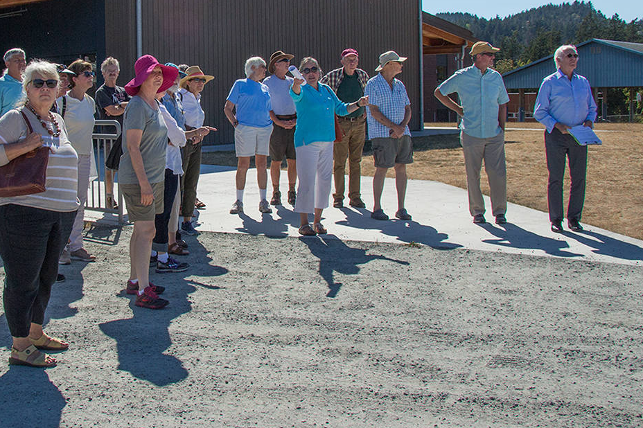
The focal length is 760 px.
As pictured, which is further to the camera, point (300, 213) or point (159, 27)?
point (159, 27)

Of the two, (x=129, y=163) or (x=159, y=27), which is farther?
(x=159, y=27)

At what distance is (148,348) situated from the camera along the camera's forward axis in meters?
4.65

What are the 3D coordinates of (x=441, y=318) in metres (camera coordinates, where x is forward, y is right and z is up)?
(5.25, 0.82, -0.72)

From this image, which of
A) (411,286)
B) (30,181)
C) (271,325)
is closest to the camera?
(30,181)

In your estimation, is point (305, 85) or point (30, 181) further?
point (305, 85)

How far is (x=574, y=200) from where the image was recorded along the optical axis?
322 inches

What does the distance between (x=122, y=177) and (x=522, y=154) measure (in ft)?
38.3

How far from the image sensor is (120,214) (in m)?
8.60

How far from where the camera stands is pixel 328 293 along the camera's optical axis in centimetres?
590

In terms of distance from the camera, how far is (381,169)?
8796mm

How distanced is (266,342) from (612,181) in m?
8.45

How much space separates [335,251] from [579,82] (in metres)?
3.29

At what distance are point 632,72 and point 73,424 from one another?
48.8 meters

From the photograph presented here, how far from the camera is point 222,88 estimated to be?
1905 centimetres

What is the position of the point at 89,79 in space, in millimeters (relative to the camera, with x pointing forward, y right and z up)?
(6952, -2152, 1251)

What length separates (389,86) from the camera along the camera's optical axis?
28.8 ft

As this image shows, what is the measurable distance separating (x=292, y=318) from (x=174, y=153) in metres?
2.04

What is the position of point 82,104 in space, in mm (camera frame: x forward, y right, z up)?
(6865, -2195, 1007)

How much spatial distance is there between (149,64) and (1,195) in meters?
1.66

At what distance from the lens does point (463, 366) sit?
4336mm

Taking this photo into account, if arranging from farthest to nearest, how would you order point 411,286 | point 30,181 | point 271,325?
1. point 411,286
2. point 271,325
3. point 30,181

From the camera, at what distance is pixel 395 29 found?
23078 mm
